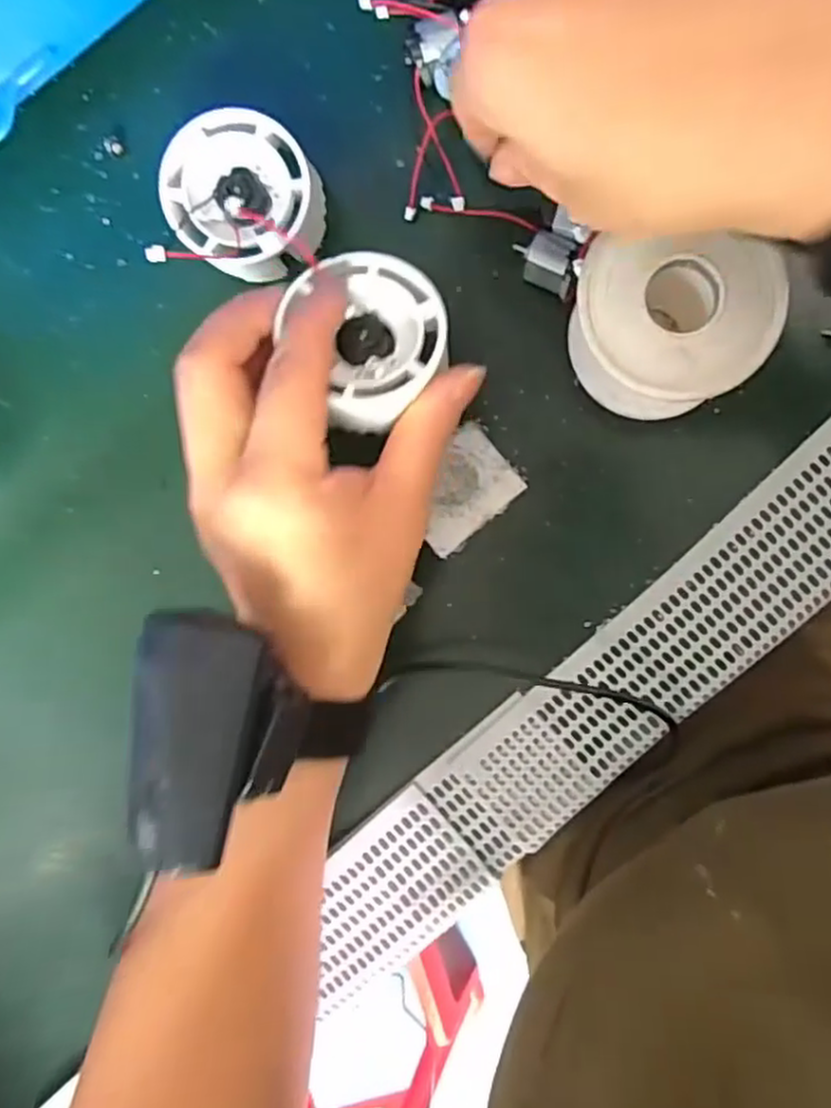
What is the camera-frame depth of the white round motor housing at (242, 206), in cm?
27.1
